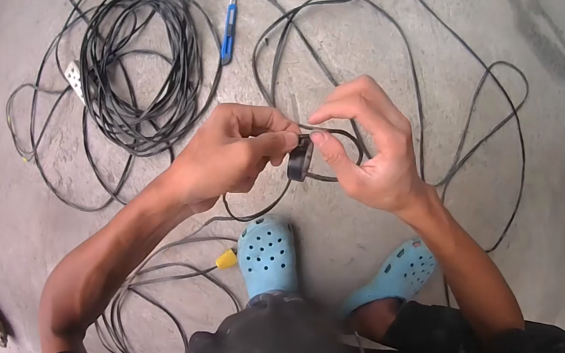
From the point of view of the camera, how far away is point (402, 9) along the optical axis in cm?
48.8

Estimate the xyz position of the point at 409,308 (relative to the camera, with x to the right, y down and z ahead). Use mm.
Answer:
(239, 248, 461)

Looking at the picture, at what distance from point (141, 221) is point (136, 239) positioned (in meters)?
0.025

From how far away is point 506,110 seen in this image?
0.520m

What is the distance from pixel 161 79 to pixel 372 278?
0.606 meters

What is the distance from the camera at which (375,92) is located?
0.229 m

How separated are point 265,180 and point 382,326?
367 millimetres

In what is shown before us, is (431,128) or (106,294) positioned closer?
(106,294)

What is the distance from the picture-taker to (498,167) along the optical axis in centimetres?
55.1

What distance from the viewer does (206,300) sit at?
0.583 m

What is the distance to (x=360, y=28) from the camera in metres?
0.497

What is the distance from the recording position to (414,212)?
25.9 cm

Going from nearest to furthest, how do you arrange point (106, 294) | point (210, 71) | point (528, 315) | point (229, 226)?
1. point (106, 294)
2. point (210, 71)
3. point (229, 226)
4. point (528, 315)

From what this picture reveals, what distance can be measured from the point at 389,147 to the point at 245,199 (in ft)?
1.234

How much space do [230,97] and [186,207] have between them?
328mm

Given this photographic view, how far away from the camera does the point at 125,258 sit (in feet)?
0.780

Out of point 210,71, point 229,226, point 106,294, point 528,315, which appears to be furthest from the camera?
point 528,315

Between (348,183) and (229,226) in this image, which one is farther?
(229,226)

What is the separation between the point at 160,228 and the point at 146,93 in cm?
37.7

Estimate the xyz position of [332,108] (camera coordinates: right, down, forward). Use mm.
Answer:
(40, -54, 222)

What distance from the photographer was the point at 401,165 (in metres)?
0.227

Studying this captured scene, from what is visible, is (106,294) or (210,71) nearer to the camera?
(106,294)

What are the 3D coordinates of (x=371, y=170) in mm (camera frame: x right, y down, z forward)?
(79, -6, 244)
